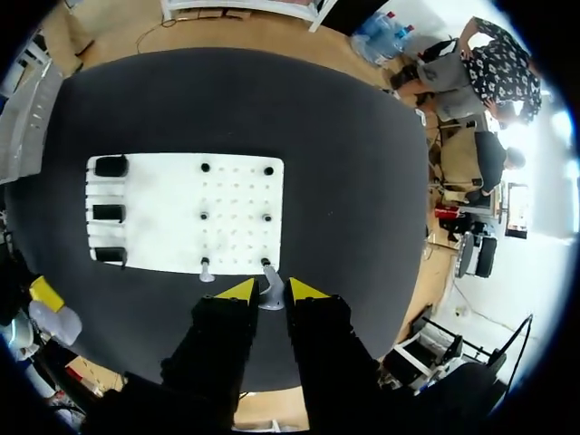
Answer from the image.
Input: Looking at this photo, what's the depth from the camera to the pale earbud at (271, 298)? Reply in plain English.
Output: Close to 95 mm.
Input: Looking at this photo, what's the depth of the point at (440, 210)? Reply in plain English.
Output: Close to 1309 mm.
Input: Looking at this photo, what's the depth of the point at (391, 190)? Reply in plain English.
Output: Close to 314 mm.
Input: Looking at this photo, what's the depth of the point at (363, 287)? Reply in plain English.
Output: Close to 315 mm.
